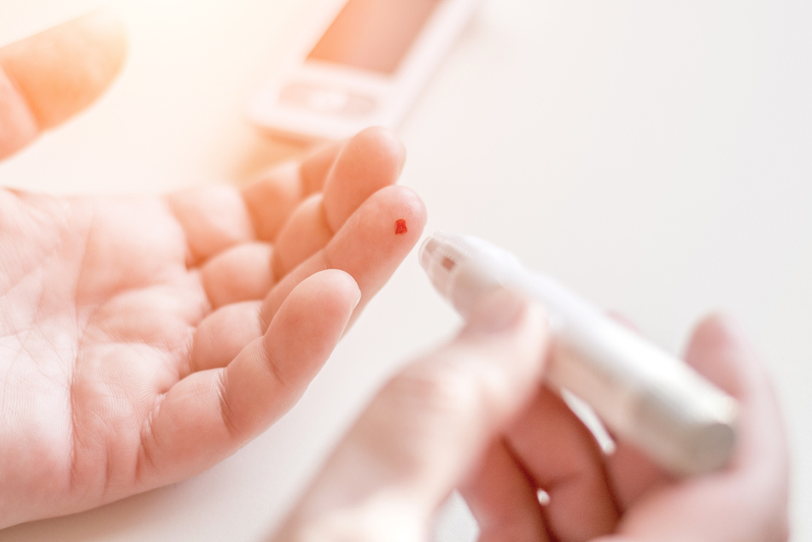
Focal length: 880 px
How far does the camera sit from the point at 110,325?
~32.2 cm
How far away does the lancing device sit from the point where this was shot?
~22.2 cm
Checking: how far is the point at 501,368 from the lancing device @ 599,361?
~2.7 cm
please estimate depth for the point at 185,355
~31.3 cm
